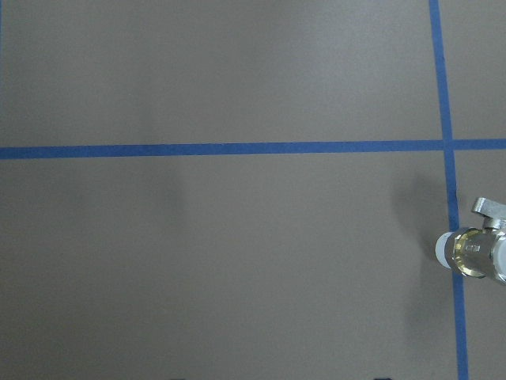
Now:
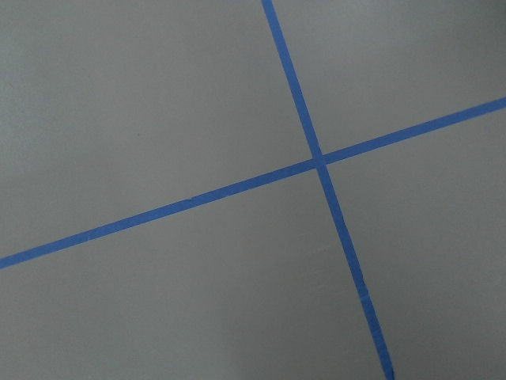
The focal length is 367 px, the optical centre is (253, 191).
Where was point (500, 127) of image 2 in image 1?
[211, 174]
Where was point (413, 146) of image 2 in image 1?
[111, 168]
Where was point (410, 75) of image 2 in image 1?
[134, 90]
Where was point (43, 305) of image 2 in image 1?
out of view
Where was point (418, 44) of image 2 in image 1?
[154, 60]
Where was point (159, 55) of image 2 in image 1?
out of view
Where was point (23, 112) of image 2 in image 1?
out of view
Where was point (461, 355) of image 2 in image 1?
out of view
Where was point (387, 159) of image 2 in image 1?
[76, 174]
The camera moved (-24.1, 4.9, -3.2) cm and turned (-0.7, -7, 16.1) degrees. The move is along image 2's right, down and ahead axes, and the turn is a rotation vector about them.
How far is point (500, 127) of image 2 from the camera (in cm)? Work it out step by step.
Match in image 1: (211, 174)
Lens distortion: small
Corrected for the turn = (211, 174) rotated by (0.7, 7, -16.1) degrees = (252, 176)
Disparity in x = 252 - 500 = -248 px
Pixels from centre = 252 - 253 = -1 px
Depth = (focal length * move right - pixels from centre * move ahead) / disparity = (367 * (-24.1) - (-1) * (-3.2)) / (-248) = (-8844.7 - 3.2) / (-248) = -8847.9 / (-248) = 35.7 cm
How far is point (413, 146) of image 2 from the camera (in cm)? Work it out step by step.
Match in image 1: (111, 168)
Lens distortion: small
Corrected for the turn = (111, 168) rotated by (0.7, 7, -16.1) degrees = (159, 197)
Disparity in x = 159 - 413 = -254 px
Pixels from centre = 159 - 253 = -94 px
Depth = (focal length * move right - pixels from centre * move ahead) / disparity = (367 * (-24.1) - (-94) * (-3.2)) / (-254) = (-8844.7 - 300.8) / (-254) = -9145.5 / (-254) = 36.0 cm
